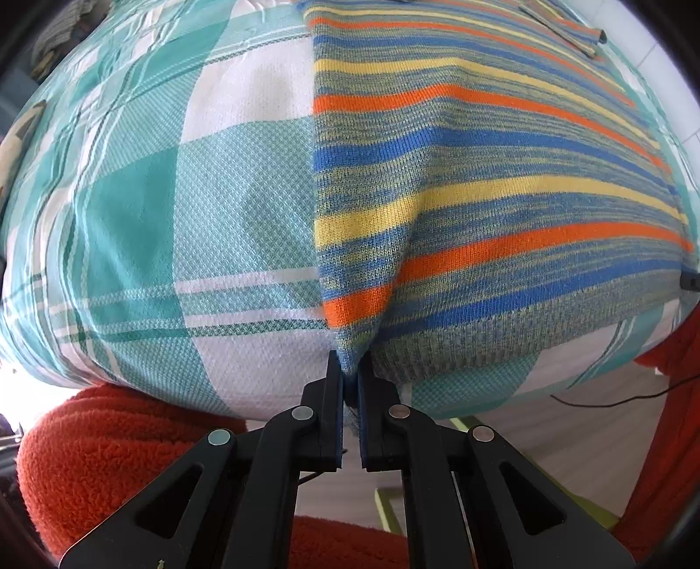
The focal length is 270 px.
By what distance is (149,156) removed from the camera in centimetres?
9.7

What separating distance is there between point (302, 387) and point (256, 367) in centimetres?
2.2

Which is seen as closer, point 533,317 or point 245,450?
point 245,450

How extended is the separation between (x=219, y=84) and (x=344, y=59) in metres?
0.067

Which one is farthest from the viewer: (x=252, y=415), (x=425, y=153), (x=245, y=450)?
(x=252, y=415)

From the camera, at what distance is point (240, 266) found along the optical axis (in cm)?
9.5

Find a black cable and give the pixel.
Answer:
(610, 405)

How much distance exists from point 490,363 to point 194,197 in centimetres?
14.8

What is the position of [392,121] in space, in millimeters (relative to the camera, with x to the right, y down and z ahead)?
(19, -69, 94)

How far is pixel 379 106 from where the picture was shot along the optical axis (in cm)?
9.5

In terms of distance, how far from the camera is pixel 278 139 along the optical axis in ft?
0.309

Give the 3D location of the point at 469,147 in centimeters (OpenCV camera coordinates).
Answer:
(5.1, -5.9, 9.2)

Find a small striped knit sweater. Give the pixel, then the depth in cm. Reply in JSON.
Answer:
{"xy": [481, 184], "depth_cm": 9.2}

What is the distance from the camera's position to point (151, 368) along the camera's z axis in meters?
0.104

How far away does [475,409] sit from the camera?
122mm

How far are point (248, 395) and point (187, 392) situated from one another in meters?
0.033

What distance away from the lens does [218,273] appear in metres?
0.096

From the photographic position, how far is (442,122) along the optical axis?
3.47 inches

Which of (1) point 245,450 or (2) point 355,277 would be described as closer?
(1) point 245,450
